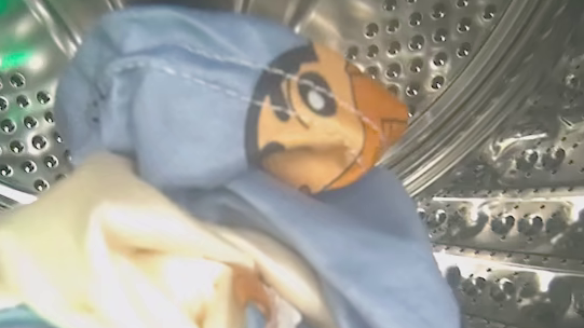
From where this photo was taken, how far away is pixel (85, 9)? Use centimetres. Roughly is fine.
32 cm
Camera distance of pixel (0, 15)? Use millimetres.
315 mm
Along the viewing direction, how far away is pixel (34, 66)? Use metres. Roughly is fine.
0.33 m
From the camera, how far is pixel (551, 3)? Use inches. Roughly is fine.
15 in
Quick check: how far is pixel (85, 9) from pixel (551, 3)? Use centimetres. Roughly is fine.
29 cm
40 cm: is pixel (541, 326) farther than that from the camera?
Nope
